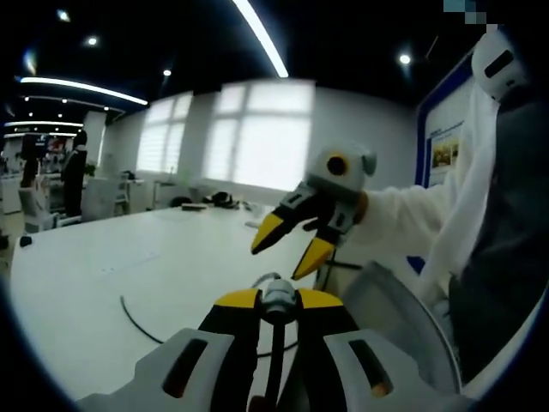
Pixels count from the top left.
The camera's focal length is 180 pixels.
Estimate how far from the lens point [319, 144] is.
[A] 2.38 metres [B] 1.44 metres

A

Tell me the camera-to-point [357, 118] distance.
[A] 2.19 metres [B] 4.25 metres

A

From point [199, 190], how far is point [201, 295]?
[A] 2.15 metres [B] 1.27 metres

A

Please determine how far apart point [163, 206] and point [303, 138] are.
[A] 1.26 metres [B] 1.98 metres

B

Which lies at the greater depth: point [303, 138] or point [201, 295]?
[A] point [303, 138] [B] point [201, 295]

A

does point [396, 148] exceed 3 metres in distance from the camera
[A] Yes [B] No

B

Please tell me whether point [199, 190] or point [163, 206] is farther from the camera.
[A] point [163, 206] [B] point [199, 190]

B

